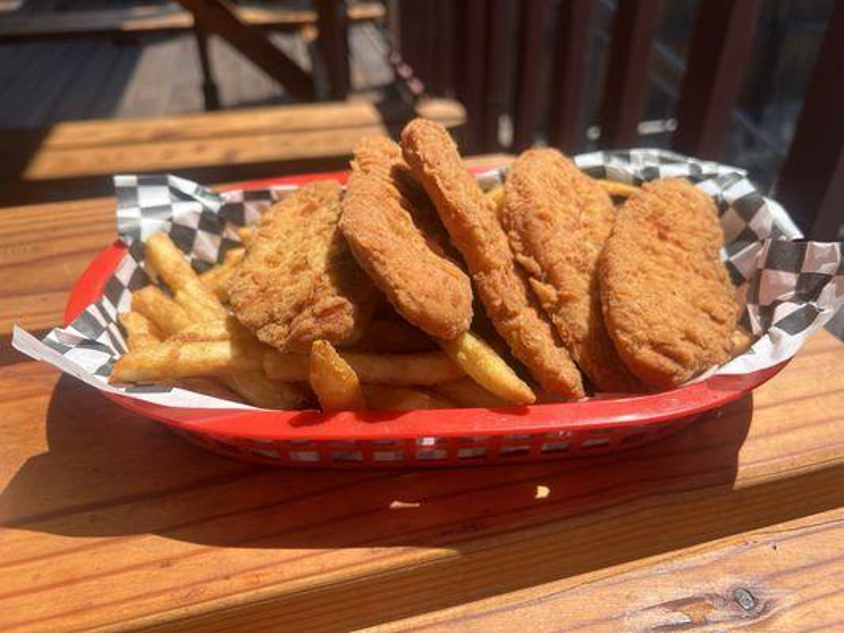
The true length of the red plastic basket seen at <426, 426>, not its pixel size, is 19.6 cm.
